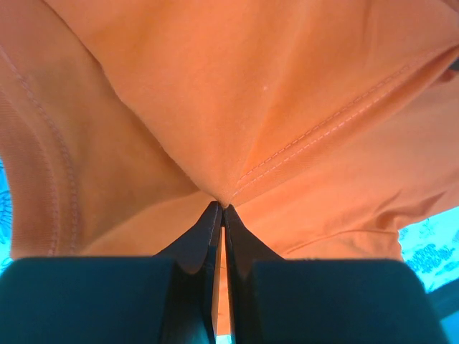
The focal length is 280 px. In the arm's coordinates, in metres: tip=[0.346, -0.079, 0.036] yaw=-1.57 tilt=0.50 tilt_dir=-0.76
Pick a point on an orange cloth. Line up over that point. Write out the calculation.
Orange cloth: pixel (237, 107)
Going straight down, the gripper lands at: (216, 200)
Gap right in the image ≈ 0.013 m
Gap up in the image ≈ 0.049 m
Image right, in the arm's axes = (cos(yaw), sin(yaw)) = (cos(-1.57), sin(-1.57)) = (0.001, -1.000)
Image up, in the arm's axes = (-sin(yaw), cos(yaw)) = (1.000, 0.001)
Move = gap right · image right + gap up · image up = 0.013 · (0.001, -1.000) + 0.049 · (1.000, 0.001) = (0.049, -0.013) m
New position = tip + move = (0.346, -0.079) + (0.049, -0.013) = (0.395, -0.092) m
Distance to move = √(0.049² + (-0.013)²) = 0.051 m
Already lined up (within 0.02 m)? 0.051 ≥ 0.02, so no
